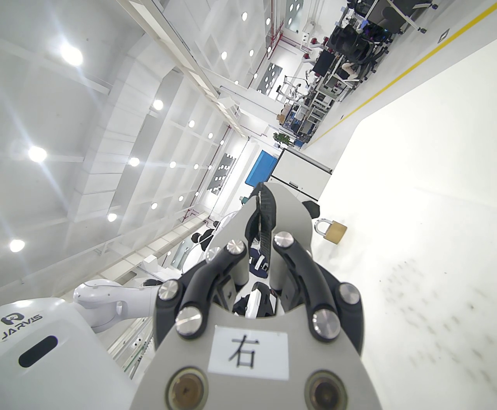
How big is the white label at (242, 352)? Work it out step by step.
Actual size ≈ 2.3 cm
Edge pixels: (211, 349), (288, 357)
Apparent size = √((288 - 211)² + (357 - 349)²) = 77 px
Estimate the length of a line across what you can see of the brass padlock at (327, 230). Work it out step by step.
Actual size ≈ 4.1 cm
Edge pixels: (324, 238), (333, 221)
Apparent size = √((333 - 324)² + (238 - 221)²) = 19 px
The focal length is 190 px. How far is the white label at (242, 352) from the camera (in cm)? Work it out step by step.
Depth = focal length · actual size / apparent size = 190 · 2.3 / 77 = 5.7 cm
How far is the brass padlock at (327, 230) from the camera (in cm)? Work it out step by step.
Depth = focal length · actual size / apparent size = 190 · 4.1 / 19 = 41.0 cm
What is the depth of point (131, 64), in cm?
298.8
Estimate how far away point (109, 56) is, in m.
2.675
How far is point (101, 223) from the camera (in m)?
3.966
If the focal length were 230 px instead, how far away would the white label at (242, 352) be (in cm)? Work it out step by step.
Depth = focal length · actual size / apparent size = 230 · 2.3 / 77 = 6.9 cm
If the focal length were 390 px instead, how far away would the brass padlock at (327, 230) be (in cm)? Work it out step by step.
Depth = focal length · actual size / apparent size = 390 · 4.1 / 19 = 84.2 cm
